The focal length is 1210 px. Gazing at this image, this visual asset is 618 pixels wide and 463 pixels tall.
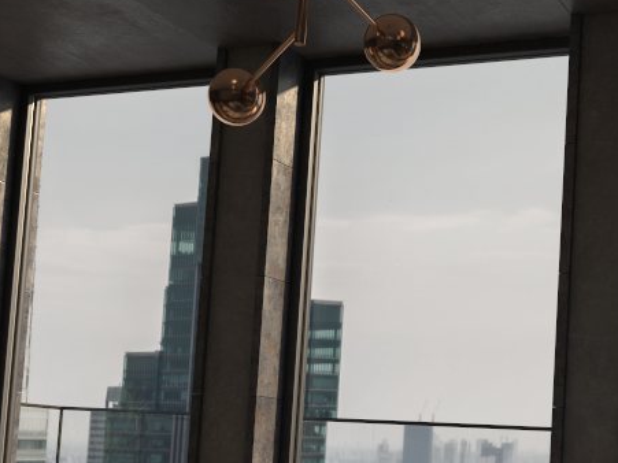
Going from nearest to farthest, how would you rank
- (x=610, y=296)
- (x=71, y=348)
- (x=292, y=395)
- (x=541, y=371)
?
(x=610, y=296)
(x=541, y=371)
(x=292, y=395)
(x=71, y=348)

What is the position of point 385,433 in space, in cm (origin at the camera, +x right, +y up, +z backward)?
(38, -100, -595)

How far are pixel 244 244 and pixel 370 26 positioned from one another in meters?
2.34

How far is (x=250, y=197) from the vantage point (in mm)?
6272

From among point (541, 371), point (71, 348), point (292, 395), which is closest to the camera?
point (541, 371)

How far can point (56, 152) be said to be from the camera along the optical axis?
24.0 feet

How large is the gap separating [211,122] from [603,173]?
235cm

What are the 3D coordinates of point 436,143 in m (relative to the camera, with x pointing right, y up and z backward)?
(0.64, 0.44, -6.12)

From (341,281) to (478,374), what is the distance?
91 centimetres

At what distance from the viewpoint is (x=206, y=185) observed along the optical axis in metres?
6.75

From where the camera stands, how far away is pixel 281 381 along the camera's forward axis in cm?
621

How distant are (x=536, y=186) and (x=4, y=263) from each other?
3.23 meters

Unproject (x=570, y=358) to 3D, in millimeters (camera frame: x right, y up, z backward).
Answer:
(1163, -560, -5286)

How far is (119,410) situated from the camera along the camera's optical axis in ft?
22.1

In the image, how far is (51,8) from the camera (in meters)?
6.16

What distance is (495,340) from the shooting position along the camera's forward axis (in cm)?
576

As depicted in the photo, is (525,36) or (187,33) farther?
(187,33)

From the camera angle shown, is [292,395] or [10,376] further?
[10,376]

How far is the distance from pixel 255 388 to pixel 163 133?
5.59 feet

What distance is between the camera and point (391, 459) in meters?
5.90

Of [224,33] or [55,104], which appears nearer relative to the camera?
[224,33]

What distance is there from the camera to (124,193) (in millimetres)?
7012

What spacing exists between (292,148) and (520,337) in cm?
159
